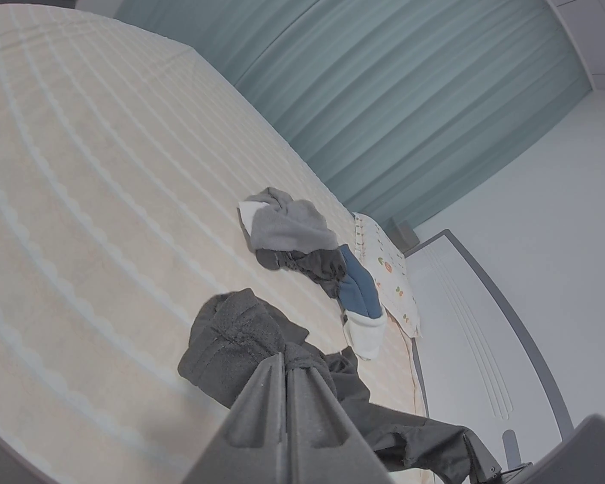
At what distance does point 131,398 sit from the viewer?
0.153 metres

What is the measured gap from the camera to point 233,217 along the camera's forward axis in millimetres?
450

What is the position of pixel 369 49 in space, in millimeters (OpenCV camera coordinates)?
(453, -1237, 1143)

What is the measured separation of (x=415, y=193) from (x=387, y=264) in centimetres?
96.9

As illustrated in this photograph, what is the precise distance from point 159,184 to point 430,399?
3.329 ft

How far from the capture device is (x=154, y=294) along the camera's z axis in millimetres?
238

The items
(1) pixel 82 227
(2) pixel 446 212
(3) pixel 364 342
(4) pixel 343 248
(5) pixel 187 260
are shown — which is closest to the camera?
(1) pixel 82 227

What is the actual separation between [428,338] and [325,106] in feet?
4.817

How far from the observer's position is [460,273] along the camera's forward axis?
98.7cm

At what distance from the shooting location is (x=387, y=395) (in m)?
0.525

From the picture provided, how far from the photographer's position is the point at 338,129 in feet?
4.700

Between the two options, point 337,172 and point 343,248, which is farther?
point 337,172

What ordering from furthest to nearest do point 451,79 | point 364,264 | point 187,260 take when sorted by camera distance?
point 451,79, point 364,264, point 187,260

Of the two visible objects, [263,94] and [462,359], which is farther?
[263,94]

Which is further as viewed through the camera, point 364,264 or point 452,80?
point 452,80

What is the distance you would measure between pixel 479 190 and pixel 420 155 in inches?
20.23

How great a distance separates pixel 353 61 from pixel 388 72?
0.764 ft

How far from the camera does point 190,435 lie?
6.74 inches

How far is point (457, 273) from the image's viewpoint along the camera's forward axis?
99.7cm

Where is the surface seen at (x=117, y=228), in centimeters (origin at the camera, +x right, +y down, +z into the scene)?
(-24.3, -1.9, 23.6)

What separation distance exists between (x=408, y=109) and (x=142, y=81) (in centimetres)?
149.0

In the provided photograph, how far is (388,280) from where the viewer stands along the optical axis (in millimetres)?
854

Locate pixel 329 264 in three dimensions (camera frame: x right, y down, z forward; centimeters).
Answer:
(6.5, 5.4, 53.2)
